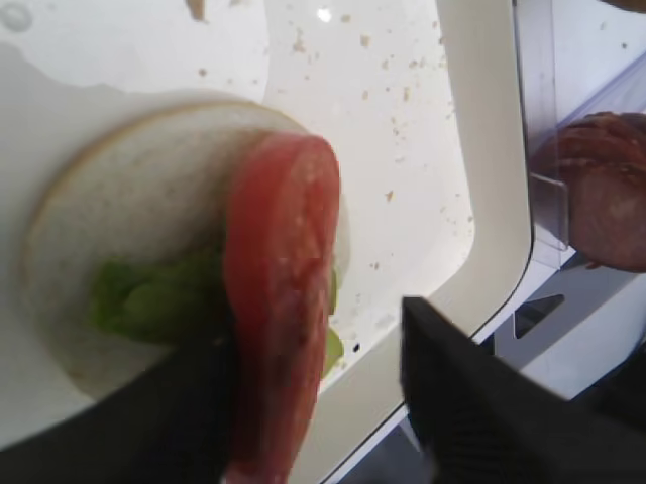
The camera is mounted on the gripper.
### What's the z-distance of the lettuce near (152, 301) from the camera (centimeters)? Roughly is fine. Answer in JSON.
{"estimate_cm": 12}

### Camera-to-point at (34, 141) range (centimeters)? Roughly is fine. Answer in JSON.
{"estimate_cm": 11}

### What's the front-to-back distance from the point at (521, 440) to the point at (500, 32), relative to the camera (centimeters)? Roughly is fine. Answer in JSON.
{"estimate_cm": 10}

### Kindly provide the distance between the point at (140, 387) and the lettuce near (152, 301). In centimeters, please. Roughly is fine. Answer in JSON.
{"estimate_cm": 4}

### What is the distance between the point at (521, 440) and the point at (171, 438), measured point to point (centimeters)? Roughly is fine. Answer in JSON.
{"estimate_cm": 4}

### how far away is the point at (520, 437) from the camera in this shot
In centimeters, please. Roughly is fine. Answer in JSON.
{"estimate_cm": 6}

